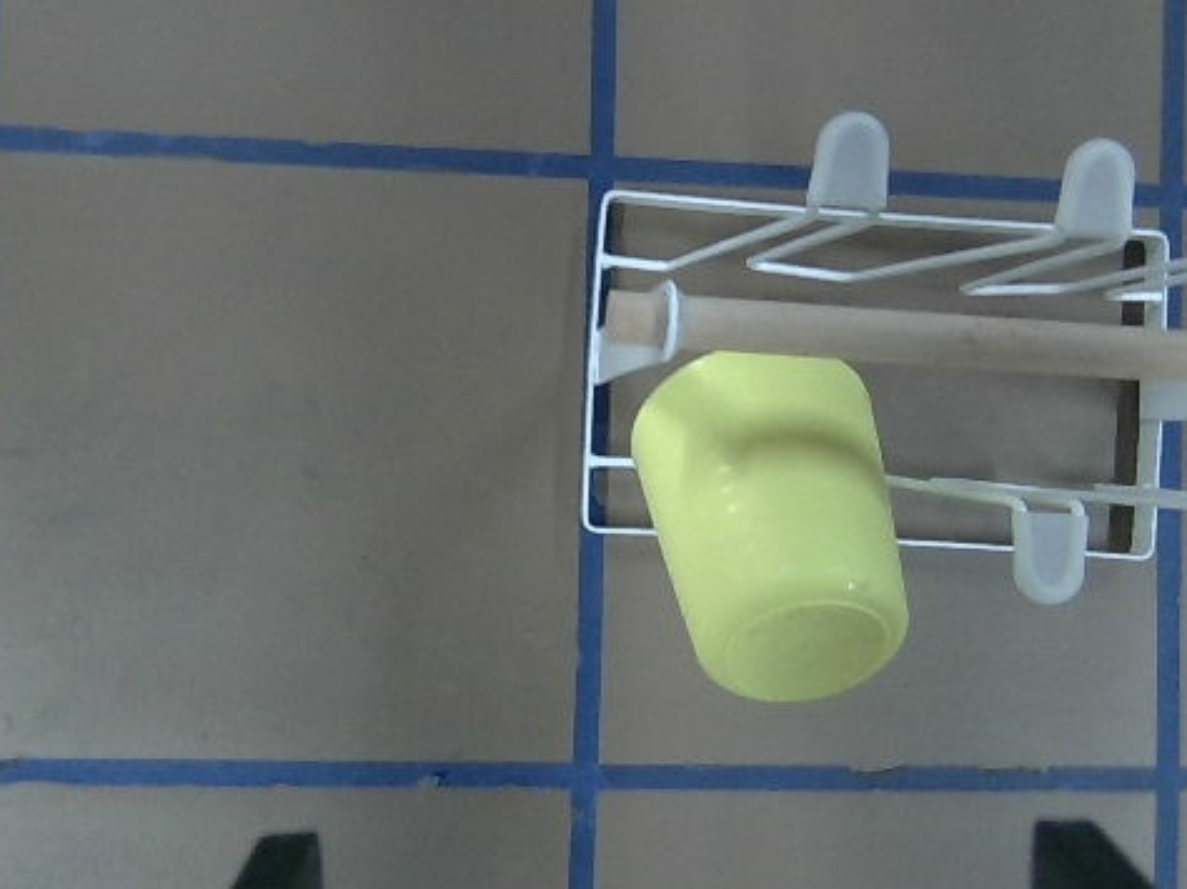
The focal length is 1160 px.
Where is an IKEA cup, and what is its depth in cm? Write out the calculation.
Pixel: (760, 462)
Edges: (663, 546), (886, 501)
Apparent size = √((886 - 663)² + (546 - 501)²) = 227 px
True size ≈ 6.4 cm
Distance = focal length × true size / apparent size = 1160 × 6.4 / 227 = 32.7 cm
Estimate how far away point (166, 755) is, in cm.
44.1
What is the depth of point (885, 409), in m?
0.46
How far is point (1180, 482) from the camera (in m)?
0.47
